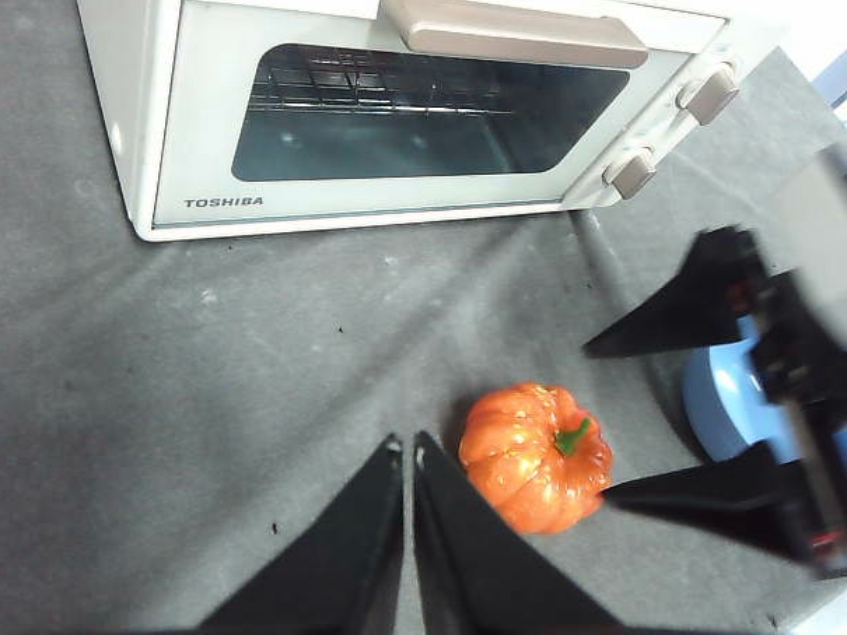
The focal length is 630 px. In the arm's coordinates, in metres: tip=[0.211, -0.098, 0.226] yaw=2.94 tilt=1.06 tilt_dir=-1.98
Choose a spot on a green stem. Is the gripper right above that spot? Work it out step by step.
Green stem: at (564, 439)
Going straight down, the gripper lands at: (250, 628)
Offset right in the picture ≈ 0.147 m
Offset up in the picture ≈ 0.092 m
Picture right, in the arm's axes = (cos(yaw), sin(yaw)) = (cos(2.94), sin(2.94)) = (-0.980, 0.200)
Picture up, in the arm's axes = (-sin(yaw), cos(yaw)) = (-0.200, -0.980)
Move = offset right · picture right + offset up · picture up = 0.147 · (-0.980, 0.200) + 0.092 · (-0.200, -0.980) = (-0.162, -0.061) m
Target = tip + move = (0.211, -0.098) + (-0.162, -0.061) = (0.049, -0.159) m
Length of the move = √((-0.162)² + (-0.061)²) = 0.173 m
Lined up (within 0.02 m)? 0.173 ≥ 0.02, so no
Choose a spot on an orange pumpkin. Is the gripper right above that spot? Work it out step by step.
Orange pumpkin: at (534, 452)
Going straight down, the gripper lands at: (250, 628)
Offset right in the picture ≈ 0.124 m
Offset up in the picture ≈ 0.079 m
Picture right, in the arm's axes = (cos(yaw), sin(yaw)) = (cos(2.94), sin(2.94)) = (-0.980, 0.200)
Picture up, in the arm's axes = (-sin(yaw), cos(yaw)) = (-0.200, -0.980)
Move = offset right · picture right + offset up · picture up = 0.124 · (-0.980, 0.200) + 0.079 · (-0.200, -0.980) = (-0.137, -0.053) m
Target = tip + move = (0.211, -0.098) + (-0.137, -0.053) = (0.074, -0.151) m
Length of the move = √((-0.137)² + (-0.053)²) = 0.147 m
Lined up (within 0.02 m)? 0.147 ≥ 0.02, so no
